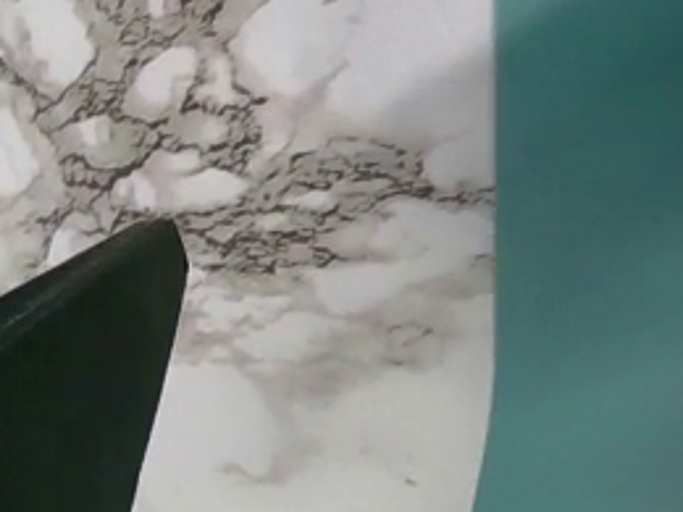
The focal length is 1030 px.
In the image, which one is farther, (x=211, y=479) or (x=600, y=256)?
(x=211, y=479)

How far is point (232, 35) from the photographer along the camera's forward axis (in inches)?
7.48

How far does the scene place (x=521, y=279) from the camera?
6.82 inches

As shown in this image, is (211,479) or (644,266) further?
(211,479)

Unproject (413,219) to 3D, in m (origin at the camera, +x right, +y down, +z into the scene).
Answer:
(0.013, -0.007, 0.182)

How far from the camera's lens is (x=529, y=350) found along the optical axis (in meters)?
0.18

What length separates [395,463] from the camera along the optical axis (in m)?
0.21

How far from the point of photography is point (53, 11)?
0.22 m

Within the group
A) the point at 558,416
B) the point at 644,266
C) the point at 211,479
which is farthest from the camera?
the point at 211,479

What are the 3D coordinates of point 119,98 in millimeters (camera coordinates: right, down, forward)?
(-45, -33, 218)

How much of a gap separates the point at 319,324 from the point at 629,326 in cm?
6.8

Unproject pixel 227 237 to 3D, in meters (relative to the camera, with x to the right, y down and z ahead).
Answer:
(-0.023, -0.004, 0.216)

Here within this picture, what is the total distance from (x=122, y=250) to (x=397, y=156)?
0.05m

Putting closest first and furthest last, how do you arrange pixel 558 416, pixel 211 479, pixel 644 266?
pixel 644 266, pixel 558 416, pixel 211 479

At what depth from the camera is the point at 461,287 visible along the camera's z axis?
0.18 m

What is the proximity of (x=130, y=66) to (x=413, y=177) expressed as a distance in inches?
2.69

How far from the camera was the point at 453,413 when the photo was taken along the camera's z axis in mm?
198

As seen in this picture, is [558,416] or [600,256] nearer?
[600,256]

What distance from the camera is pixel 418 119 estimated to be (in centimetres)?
17.2

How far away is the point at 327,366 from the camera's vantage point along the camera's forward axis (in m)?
0.21

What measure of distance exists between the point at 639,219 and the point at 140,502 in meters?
0.18

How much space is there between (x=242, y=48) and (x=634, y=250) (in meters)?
0.08

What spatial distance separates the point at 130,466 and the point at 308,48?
0.08 metres
